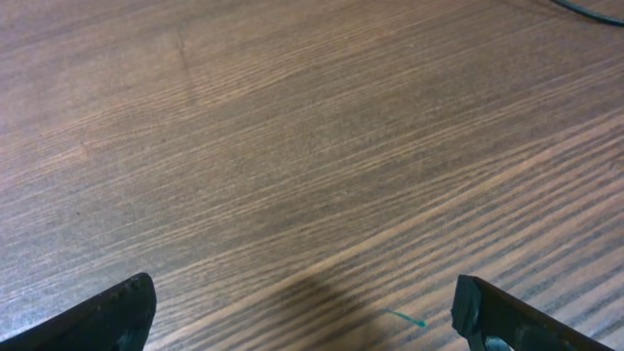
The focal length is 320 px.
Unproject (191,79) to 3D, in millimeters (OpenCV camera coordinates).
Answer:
(-82, -66, 219)

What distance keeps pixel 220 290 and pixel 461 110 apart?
161 mm

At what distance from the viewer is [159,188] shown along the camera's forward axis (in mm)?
175

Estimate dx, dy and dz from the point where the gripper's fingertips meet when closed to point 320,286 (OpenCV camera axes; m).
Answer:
(0.005, 0.015, 0.046)

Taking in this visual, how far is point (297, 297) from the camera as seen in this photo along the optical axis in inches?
5.47

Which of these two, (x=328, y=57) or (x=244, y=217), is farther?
(x=328, y=57)

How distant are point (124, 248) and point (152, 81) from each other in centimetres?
12.3

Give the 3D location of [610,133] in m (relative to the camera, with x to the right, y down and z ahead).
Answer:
(0.159, -0.022, 0.165)

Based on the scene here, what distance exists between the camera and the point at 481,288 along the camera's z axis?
84 mm

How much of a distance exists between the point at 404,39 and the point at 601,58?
11.8 cm

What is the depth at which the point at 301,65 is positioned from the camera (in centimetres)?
21.5

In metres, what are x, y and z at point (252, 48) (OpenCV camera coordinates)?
(-0.041, -0.092, 0.230)

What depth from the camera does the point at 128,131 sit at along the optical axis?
0.200 m

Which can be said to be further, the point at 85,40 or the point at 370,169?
the point at 85,40

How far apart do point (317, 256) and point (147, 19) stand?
0.816ft

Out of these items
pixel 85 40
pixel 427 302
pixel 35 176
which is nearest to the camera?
pixel 427 302

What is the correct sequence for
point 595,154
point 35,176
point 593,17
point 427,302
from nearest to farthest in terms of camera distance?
point 427,302
point 595,154
point 35,176
point 593,17

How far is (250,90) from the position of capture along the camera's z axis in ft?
0.681

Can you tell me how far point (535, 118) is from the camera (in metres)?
0.175

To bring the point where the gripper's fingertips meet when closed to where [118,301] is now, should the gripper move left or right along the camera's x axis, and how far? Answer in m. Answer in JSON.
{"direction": "left", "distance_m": 0.046}

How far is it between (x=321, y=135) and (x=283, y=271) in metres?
0.080

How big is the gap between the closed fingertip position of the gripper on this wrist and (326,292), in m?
0.048

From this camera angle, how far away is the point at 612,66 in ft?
0.617

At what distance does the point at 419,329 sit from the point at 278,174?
9.9 centimetres

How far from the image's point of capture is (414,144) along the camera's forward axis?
6.83 inches

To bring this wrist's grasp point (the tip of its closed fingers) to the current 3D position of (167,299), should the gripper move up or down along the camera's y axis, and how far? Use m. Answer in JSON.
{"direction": "down", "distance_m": 0.022}
